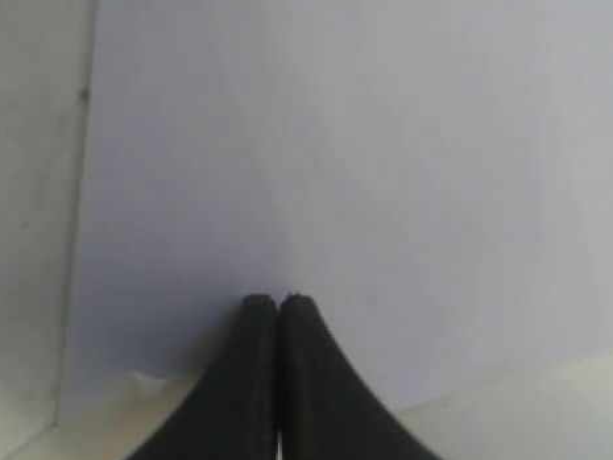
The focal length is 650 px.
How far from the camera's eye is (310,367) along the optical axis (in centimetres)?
9.2

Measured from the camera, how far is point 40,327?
0.355 ft

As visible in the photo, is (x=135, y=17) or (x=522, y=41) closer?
(x=135, y=17)

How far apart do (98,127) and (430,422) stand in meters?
0.116

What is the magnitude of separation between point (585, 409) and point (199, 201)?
6.22 inches

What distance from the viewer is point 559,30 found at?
0.512ft

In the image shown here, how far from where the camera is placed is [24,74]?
94mm

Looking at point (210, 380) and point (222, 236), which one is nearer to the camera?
point (210, 380)

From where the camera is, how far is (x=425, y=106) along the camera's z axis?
140mm

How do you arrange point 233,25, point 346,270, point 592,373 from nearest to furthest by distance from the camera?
point 233,25 < point 346,270 < point 592,373

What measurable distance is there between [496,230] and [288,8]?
0.082m

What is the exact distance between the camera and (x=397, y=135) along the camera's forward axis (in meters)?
0.138

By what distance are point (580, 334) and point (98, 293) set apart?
148mm

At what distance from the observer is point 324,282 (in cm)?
14.0

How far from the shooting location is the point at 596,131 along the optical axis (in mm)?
175

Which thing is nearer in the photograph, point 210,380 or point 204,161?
point 210,380

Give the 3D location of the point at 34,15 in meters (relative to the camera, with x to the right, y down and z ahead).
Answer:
(-0.040, -0.032, 0.092)

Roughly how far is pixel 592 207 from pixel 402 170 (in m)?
0.072

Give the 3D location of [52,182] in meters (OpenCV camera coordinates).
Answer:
(-0.041, -0.008, 0.101)

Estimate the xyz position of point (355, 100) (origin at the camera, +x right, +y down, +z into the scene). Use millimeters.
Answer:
(10, -26, 129)

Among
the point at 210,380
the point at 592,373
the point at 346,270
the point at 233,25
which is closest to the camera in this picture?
the point at 210,380

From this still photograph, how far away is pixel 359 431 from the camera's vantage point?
7.8 cm

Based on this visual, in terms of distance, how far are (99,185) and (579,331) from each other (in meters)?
0.153
